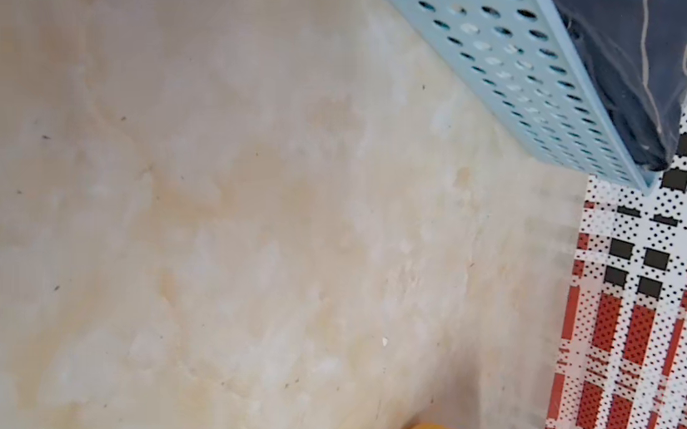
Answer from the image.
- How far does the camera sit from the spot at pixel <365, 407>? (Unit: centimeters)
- I'd say 34.5 centimeters.
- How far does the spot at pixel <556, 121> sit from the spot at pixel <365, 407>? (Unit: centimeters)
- Close to 19.4 centimeters.
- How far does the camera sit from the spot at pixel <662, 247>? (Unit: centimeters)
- Depth: 57.2 centimeters.
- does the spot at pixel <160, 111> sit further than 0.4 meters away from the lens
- No
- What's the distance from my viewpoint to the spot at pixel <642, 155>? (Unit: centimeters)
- It's roughly 35.8 centimeters from the lens.
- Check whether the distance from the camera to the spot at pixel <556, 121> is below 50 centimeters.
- Yes
